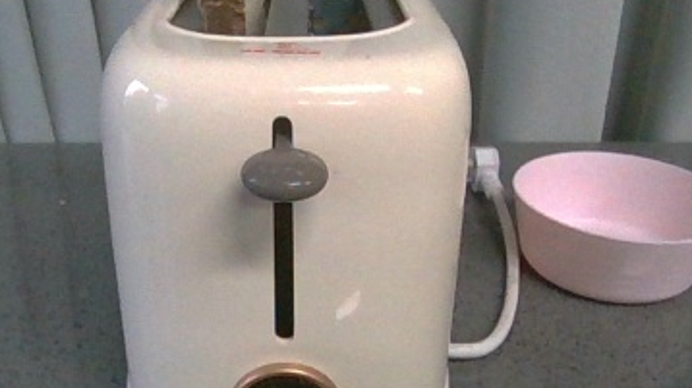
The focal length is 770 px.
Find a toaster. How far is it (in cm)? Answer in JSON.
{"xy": [285, 163], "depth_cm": 21.1}
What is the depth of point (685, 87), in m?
0.598
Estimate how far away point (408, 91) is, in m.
0.232
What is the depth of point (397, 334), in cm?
26.4
